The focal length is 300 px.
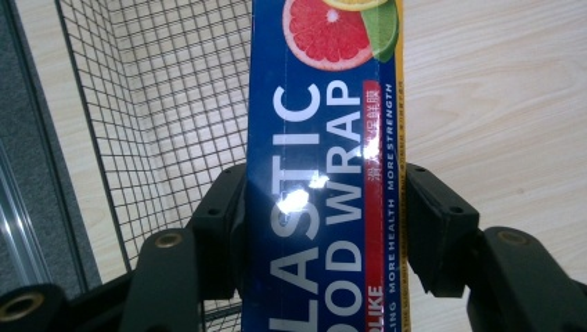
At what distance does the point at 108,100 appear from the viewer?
26.6 centimetres

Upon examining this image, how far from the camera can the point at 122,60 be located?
0.28 metres

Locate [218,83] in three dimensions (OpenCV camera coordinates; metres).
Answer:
(-0.069, -0.076, 0.279)

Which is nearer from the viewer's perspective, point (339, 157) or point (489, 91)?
point (339, 157)

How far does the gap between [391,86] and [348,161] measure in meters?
0.03

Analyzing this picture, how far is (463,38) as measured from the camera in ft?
0.92

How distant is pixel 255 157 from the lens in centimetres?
8.7

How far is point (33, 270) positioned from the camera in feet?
3.00

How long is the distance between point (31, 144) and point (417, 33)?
113.3cm

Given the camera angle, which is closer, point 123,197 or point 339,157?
point 339,157

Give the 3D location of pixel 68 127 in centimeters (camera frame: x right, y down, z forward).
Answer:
(-21.1, -3.6, 28.1)

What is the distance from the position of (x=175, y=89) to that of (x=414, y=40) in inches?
9.01

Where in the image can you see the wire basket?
[158, 118]

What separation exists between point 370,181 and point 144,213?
253 millimetres

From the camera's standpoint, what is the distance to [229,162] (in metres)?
0.28

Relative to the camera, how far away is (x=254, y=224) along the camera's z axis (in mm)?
85

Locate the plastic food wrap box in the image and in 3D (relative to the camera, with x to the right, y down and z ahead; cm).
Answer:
(321, 208), at (0.8, 1.2, 8.2)

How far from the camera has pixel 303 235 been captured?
0.268 feet
